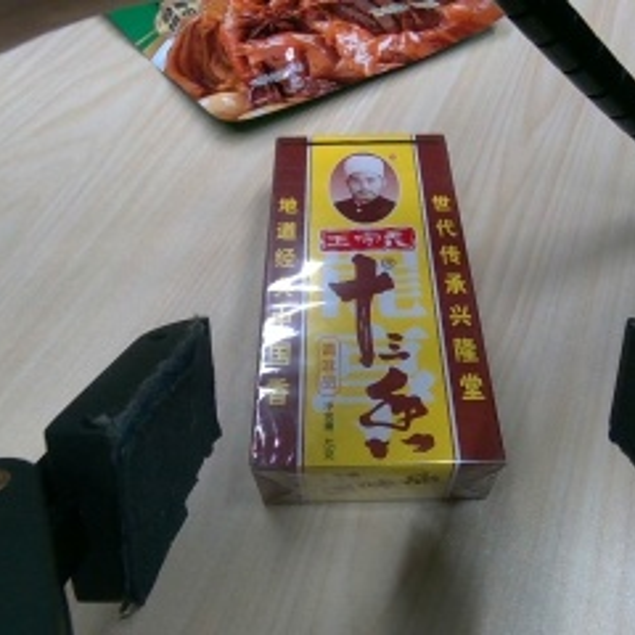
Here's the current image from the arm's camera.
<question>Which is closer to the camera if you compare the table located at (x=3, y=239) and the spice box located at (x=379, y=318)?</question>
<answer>The spice box</answer>
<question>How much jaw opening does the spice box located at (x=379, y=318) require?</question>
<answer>0.057 m</answer>
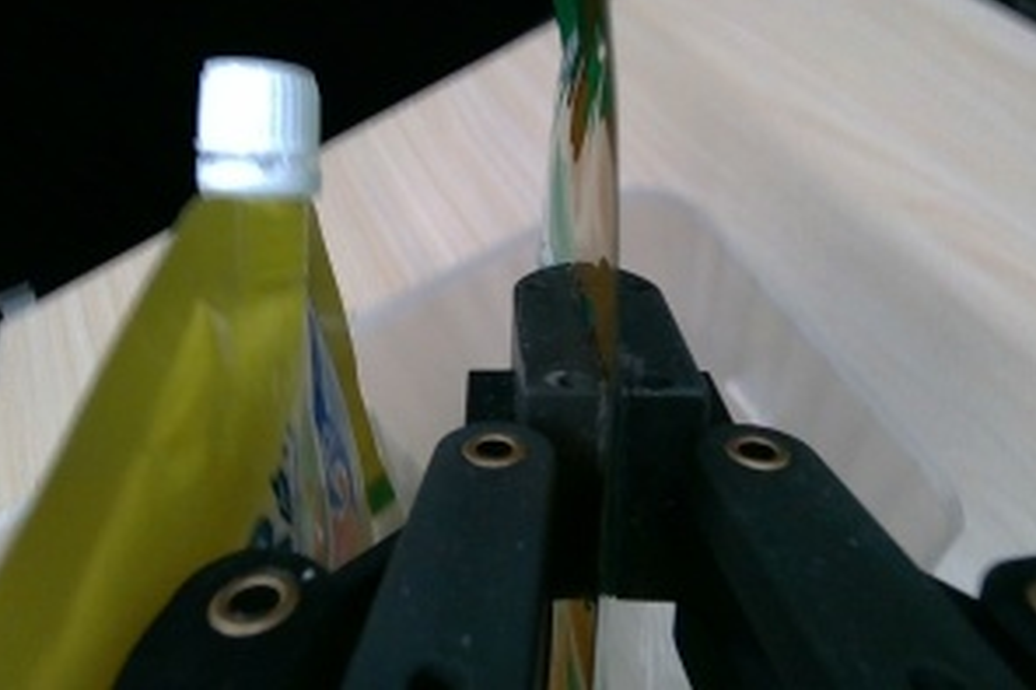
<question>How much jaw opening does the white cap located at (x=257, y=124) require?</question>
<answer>0.020 m</answer>
